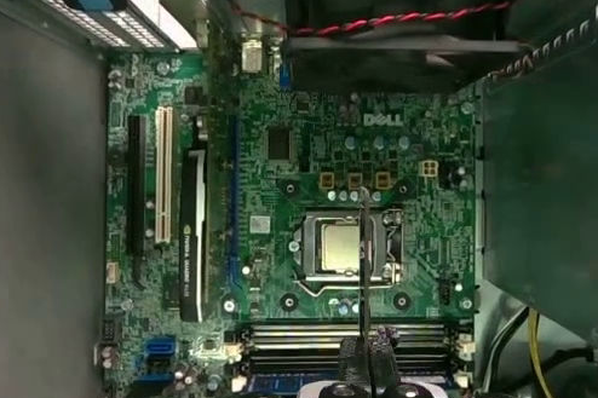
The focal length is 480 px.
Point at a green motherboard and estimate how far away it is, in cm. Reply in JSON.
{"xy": [291, 160], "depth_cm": 31.9}
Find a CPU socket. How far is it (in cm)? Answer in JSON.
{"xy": [326, 242], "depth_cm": 31.3}
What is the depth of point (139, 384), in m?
0.306
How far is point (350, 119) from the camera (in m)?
0.321
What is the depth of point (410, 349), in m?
0.318
